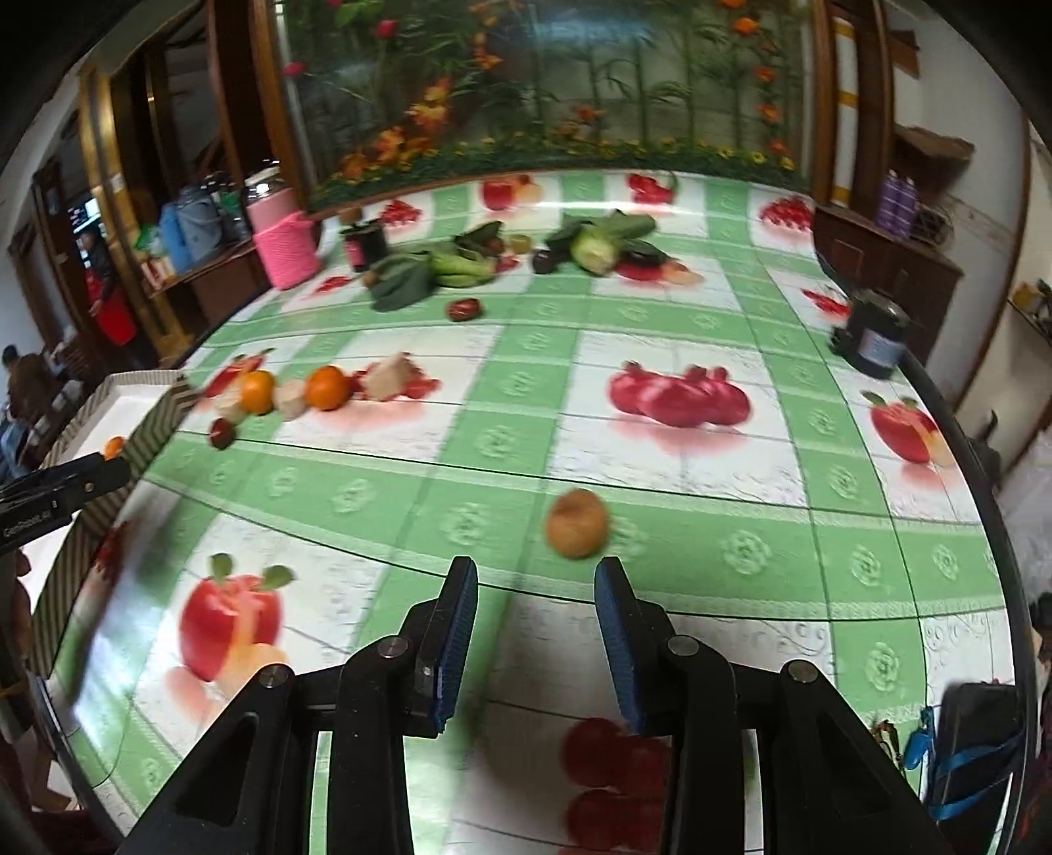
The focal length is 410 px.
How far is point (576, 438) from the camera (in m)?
0.213
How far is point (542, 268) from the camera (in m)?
0.362
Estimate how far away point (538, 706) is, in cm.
12.5
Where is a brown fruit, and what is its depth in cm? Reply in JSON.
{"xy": [578, 521], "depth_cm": 15.3}
